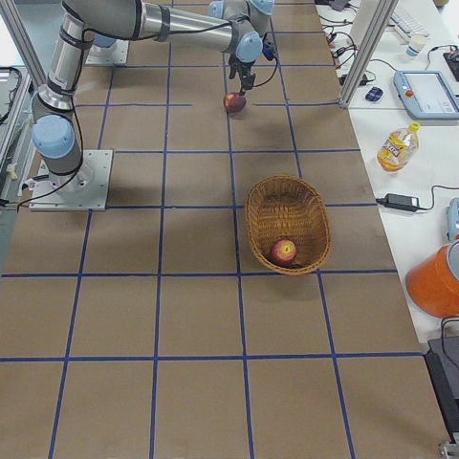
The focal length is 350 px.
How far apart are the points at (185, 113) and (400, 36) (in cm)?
122.0
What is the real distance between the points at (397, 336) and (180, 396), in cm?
60.8
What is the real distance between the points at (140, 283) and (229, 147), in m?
0.601
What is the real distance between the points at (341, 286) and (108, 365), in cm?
69.6
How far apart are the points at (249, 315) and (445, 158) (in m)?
1.034
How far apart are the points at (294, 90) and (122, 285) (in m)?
1.042
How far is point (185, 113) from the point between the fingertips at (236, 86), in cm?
22.2
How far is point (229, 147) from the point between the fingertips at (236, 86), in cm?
22.7
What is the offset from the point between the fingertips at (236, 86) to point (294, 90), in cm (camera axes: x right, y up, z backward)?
25.3, 4.3, -15.0
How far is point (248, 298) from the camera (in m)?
1.023
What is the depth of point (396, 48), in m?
1.714
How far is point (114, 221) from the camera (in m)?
1.155
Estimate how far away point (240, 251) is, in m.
1.096
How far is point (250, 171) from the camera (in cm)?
125.3
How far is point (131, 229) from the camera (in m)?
1.141
